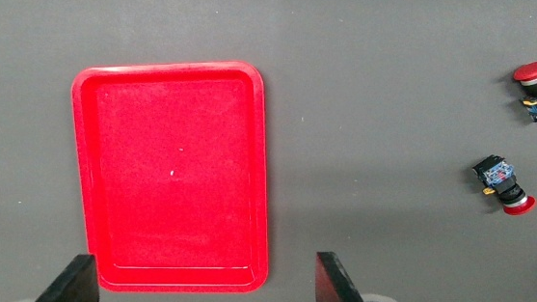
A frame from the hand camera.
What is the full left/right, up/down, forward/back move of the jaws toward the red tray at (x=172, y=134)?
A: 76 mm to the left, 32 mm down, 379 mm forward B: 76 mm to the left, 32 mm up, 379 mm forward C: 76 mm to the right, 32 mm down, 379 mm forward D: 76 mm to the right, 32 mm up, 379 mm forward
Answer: B
